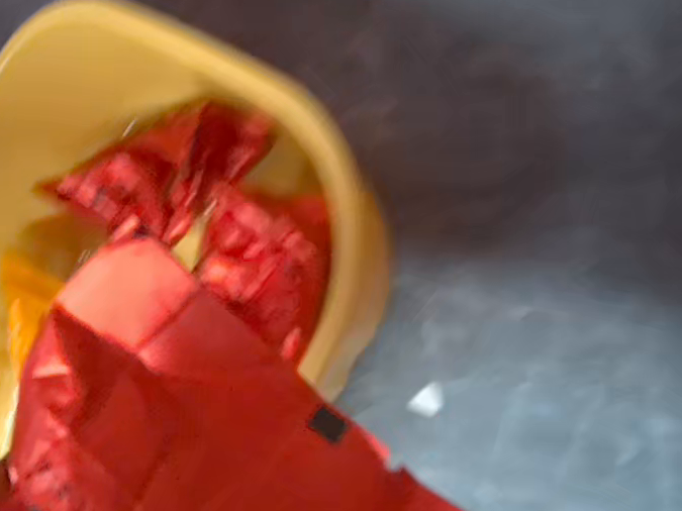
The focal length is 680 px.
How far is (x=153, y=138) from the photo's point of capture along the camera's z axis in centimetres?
24.9

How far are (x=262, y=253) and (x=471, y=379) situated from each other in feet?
0.246

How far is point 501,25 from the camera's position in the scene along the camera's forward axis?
0.780ft

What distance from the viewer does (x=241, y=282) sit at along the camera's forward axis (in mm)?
216

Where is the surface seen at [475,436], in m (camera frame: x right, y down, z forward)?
(0.039, 0.054, 0.225)

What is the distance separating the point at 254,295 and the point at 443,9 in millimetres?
106

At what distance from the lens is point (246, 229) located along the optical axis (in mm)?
215

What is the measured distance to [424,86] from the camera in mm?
244

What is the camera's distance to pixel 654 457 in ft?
0.684

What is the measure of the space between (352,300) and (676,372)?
0.093 m

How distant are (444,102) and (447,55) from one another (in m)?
0.014

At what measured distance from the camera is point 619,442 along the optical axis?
8.34 inches

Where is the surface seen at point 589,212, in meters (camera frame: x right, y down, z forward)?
(0.067, -0.010, 0.222)

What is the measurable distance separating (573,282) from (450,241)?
37 millimetres

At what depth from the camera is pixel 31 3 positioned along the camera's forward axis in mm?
322

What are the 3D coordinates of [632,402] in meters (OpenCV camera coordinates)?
(0.077, 0.040, 0.212)

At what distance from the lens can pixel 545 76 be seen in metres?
0.231
